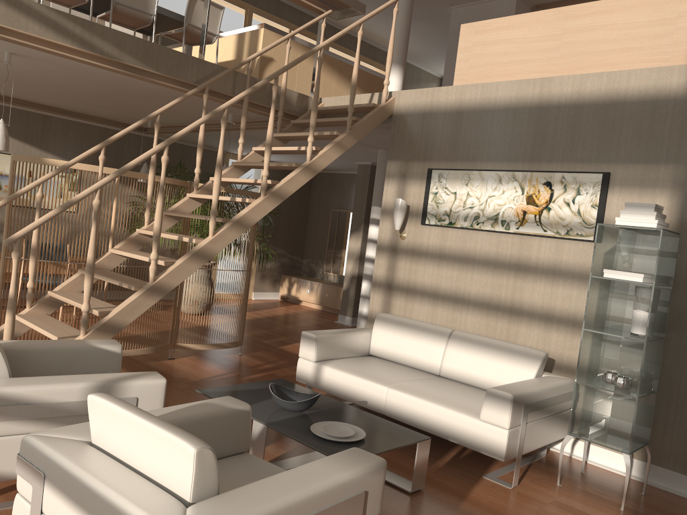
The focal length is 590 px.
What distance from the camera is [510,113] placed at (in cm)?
465

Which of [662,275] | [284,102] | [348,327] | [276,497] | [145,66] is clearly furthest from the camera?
[348,327]

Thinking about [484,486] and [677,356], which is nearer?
[484,486]

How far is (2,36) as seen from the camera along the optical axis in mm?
4054

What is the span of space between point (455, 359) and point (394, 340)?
0.57 meters

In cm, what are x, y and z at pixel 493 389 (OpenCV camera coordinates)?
(86, 76, 341)

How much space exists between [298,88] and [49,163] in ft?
11.7

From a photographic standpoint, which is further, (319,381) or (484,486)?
(319,381)

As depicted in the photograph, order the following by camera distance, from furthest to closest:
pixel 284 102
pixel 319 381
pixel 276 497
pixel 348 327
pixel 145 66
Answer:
1. pixel 348 327
2. pixel 284 102
3. pixel 145 66
4. pixel 319 381
5. pixel 276 497

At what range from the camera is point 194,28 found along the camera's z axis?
19.4 ft

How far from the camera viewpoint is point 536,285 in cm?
443

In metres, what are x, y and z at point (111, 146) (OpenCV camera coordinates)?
(-3.21, -1.53, 8.21)

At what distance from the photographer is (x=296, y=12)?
10.3 meters

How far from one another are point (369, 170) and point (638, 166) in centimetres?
496

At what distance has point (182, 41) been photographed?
581cm

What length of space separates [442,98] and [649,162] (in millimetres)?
1805

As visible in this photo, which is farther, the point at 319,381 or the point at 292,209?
the point at 292,209

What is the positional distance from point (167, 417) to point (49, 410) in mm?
600

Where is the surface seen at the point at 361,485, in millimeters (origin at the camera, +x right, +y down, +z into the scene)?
(62, 772, 2012)

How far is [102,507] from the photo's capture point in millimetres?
1655

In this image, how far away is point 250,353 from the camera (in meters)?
6.12

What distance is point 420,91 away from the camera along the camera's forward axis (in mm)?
5261

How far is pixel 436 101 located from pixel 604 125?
148 centimetres
